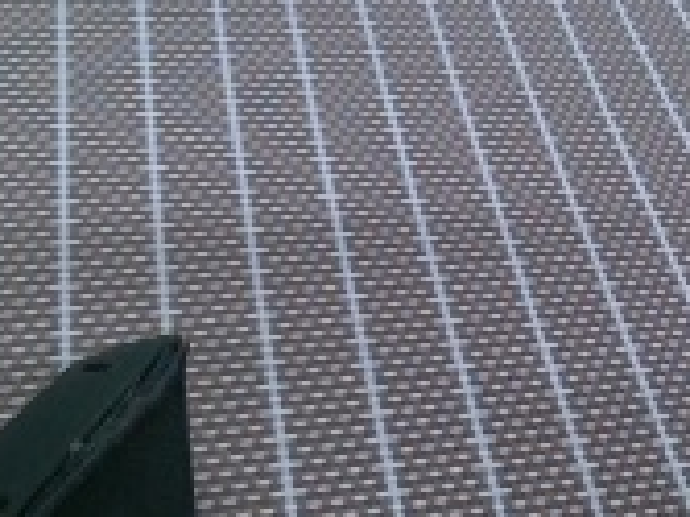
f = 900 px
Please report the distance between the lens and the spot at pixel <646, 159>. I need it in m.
0.149 m
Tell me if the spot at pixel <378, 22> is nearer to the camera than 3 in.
no
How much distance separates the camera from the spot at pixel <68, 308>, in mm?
125 mm
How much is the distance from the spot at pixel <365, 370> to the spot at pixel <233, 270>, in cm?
2.4 cm
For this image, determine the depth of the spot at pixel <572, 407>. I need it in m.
0.120 m
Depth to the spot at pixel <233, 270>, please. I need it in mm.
130 mm
